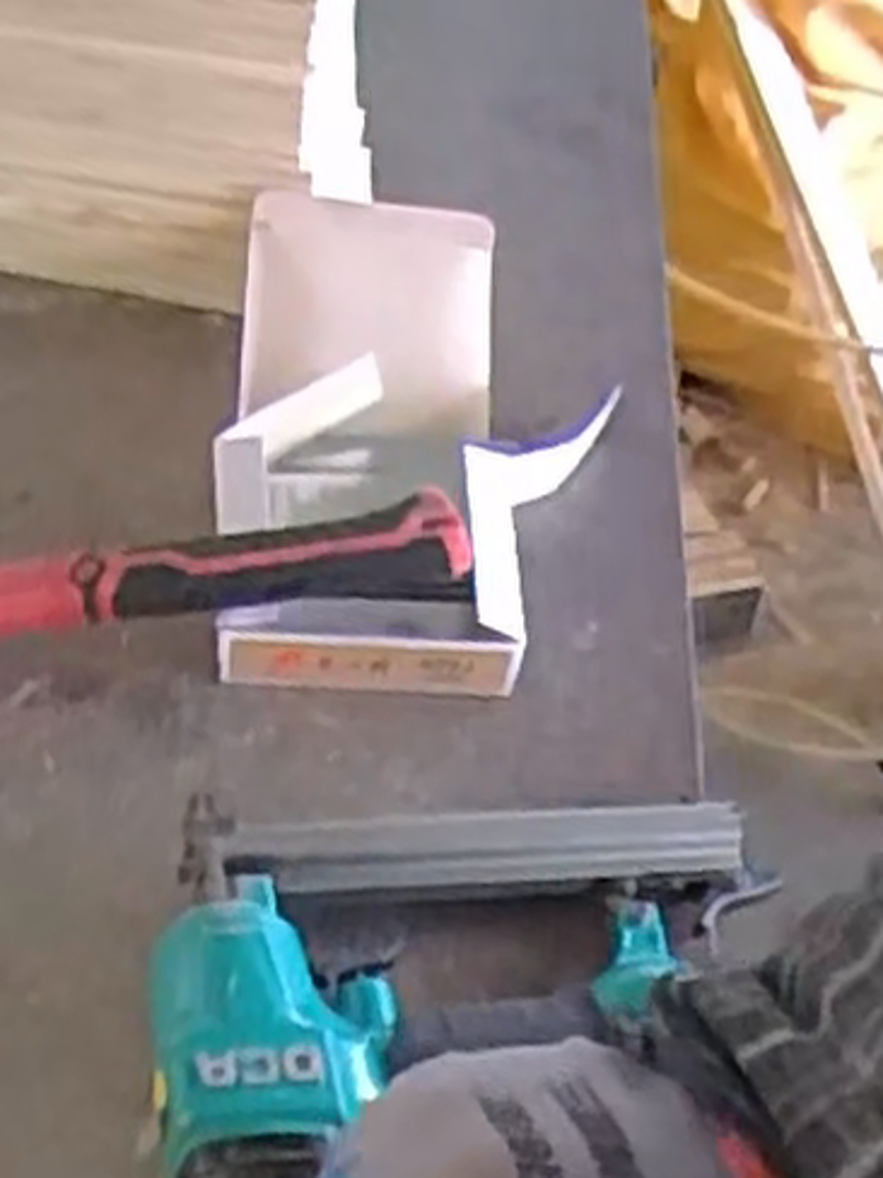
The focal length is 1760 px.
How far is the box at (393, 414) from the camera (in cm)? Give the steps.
Opposite edges: (409, 204), (409, 693)
True span ≈ 22.4 cm
Span in the image = 693 - 204 = 489 px
Depth = focal length · true span / span in the image = 1760 · 22.4 / 489 = 80.6 cm
